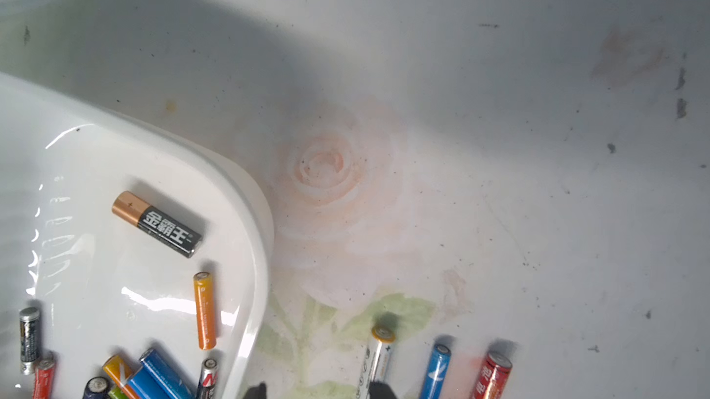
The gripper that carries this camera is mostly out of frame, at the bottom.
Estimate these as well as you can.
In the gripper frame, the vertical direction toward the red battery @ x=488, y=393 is down.
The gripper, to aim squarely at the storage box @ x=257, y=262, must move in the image up.
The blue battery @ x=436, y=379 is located 0.13 m from the end effector's fingertips.
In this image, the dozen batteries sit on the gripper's left.
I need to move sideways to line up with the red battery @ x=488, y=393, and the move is 0.10 m right.
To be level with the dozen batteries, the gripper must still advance 0.08 m.
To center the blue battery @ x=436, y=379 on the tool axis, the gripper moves 0.07 m right and 0.08 m down.
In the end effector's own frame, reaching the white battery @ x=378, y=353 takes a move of 0.04 m right, 0.07 m down and 0.07 m forward.
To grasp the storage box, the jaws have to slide left.
